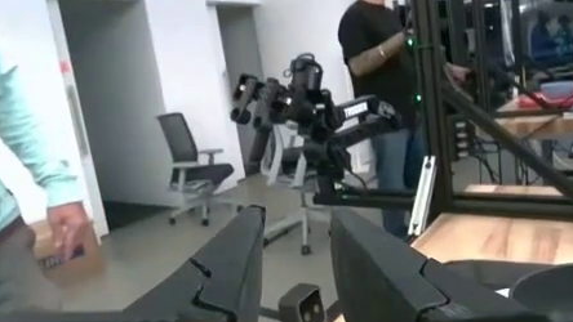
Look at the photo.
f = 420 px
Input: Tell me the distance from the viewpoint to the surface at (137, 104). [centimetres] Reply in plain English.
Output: The camera is separated from the surface at (137, 104) by 427 cm.
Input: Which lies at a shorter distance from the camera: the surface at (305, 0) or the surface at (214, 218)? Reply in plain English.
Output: The nearer to the camera, of the surface at (305, 0) and the surface at (214, 218), is the surface at (214, 218).
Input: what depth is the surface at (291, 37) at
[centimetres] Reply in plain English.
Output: The surface at (291, 37) is at a depth of 495 cm.
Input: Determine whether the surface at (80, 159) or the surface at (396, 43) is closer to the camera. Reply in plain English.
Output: Weighing the surface at (80, 159) against the surface at (396, 43) for camera distance, the nearer is the surface at (396, 43).
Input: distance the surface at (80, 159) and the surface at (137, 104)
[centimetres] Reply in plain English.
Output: The distance of the surface at (80, 159) from the surface at (137, 104) is about 82 cm.
